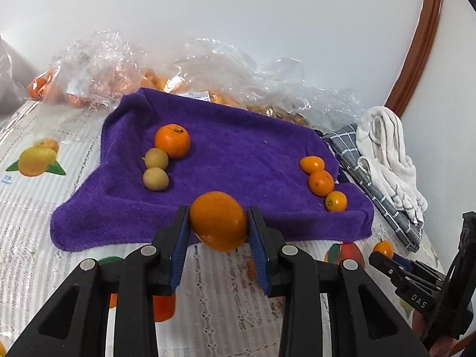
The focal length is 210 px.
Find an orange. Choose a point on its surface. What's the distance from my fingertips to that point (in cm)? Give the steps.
Where the fingertips would meet: at (218, 212), depth ~ 13.1 cm
Orange: at (218, 220), depth ~ 10.1 cm
Forward = object depth - fingertip depth = 10.1 - 13.1 = -3.0 cm
Right of the fingertips ~ 0.0 cm
Down from the fingertips ~ -0.4 cm
Distance = sqrt(forward**2 + right**2 + down**2) = sqrt((-3.0)**2 + 0.0**2 + (-0.4)**2) = 3.0 cm
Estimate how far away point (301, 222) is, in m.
0.190
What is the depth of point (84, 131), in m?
0.234
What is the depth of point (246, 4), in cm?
32.0
